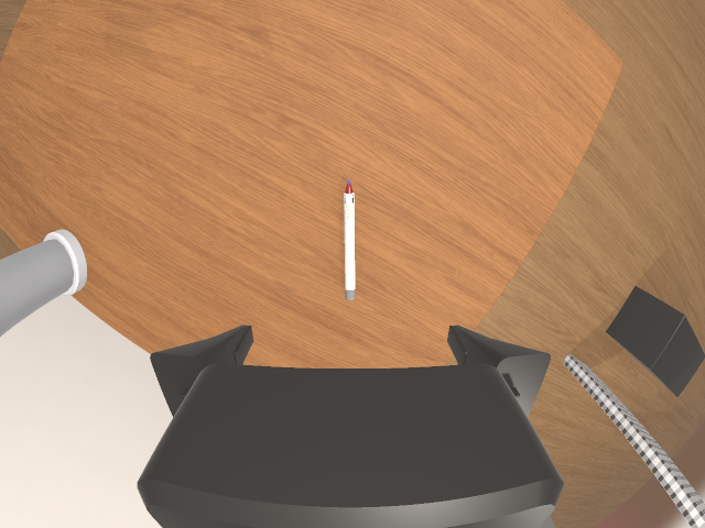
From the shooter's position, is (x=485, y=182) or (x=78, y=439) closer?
(x=485, y=182)

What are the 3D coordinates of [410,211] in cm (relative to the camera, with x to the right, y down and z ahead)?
(5.5, -5.0, 29.6)

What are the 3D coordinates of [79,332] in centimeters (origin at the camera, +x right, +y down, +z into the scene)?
(-61.5, 15.5, 51.7)

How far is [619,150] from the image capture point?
0.931 m

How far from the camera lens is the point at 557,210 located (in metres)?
1.020

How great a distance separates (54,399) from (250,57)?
64.3 cm

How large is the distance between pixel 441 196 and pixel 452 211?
0.062 ft

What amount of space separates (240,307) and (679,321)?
1.569 metres

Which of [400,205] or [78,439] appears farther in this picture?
[78,439]

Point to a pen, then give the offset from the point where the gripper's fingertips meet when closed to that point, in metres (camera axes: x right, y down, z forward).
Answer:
(349, 241), offset (-0.002, -0.056, 0.142)

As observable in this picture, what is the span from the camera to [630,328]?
1048 millimetres

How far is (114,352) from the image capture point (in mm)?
547

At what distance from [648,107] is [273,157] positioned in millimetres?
1641

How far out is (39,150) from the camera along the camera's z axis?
0.263m

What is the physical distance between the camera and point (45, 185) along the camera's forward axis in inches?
10.98

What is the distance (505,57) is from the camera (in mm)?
245

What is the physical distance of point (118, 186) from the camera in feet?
0.934

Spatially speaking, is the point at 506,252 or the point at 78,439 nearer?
the point at 506,252
